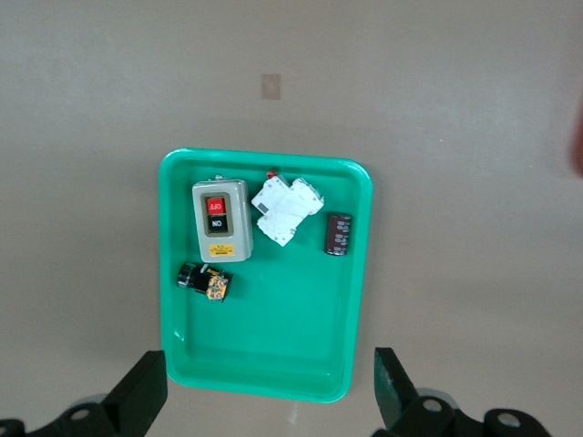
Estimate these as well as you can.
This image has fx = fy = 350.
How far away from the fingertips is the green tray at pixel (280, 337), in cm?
34.8 centimetres

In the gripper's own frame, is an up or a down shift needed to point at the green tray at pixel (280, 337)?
down

